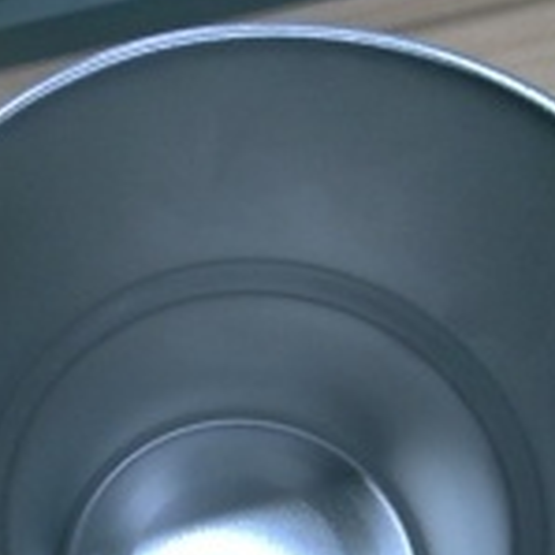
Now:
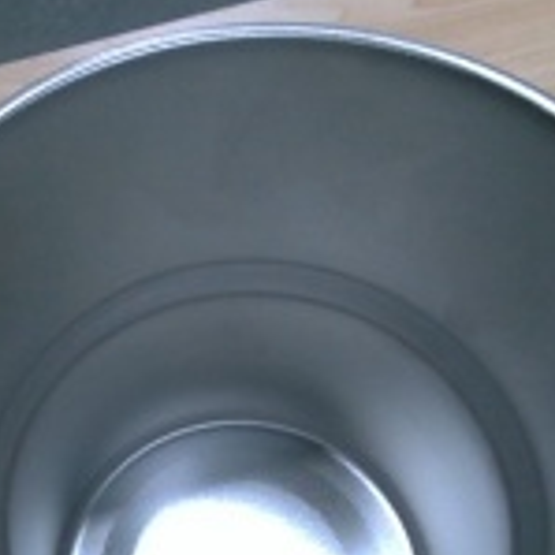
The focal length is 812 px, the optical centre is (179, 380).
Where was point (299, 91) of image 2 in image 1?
moved
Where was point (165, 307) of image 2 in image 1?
moved
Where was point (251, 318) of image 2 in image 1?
moved
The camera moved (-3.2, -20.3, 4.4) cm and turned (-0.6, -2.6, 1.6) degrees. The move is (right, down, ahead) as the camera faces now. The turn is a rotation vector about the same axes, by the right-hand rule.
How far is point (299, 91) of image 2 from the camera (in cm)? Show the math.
In image 1: it moved, so can't triangulate
Depth by eye: about 8.2 cm
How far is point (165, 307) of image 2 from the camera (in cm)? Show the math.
In image 1: it moved, so can't triangulate
Depth by eye: about 10.4 cm
